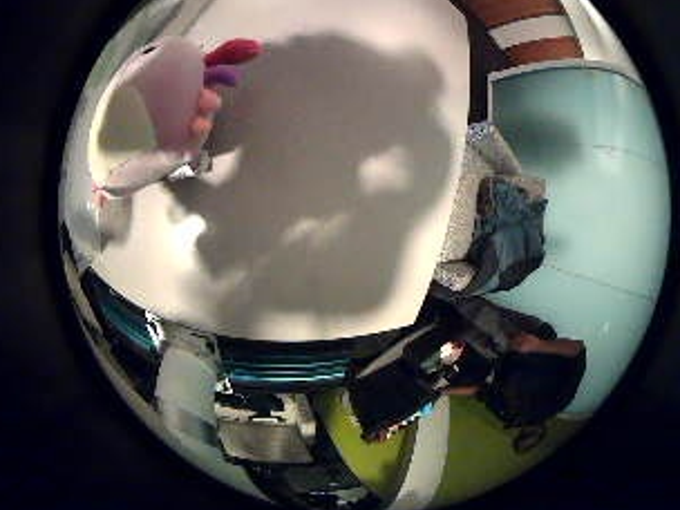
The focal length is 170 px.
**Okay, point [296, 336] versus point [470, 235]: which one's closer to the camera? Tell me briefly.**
Point [296, 336], it seems.

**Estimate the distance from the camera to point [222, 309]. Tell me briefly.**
Roughly 16.5 cm.

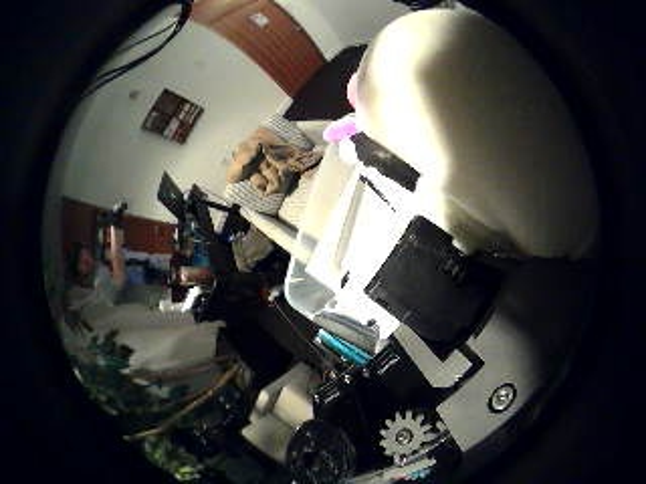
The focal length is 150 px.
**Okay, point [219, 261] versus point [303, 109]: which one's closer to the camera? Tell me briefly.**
Point [219, 261], it seems.

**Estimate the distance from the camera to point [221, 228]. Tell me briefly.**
Roughly 233.1 cm.

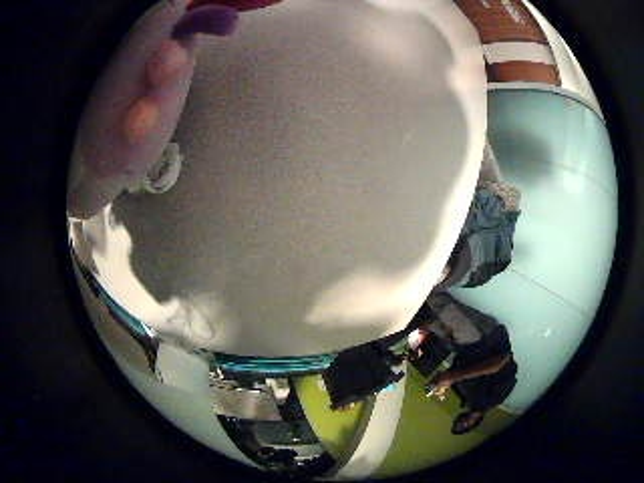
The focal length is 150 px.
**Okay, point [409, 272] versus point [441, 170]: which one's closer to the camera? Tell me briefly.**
Point [441, 170], it seems.

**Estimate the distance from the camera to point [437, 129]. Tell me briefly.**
Roughly 12.1 cm.

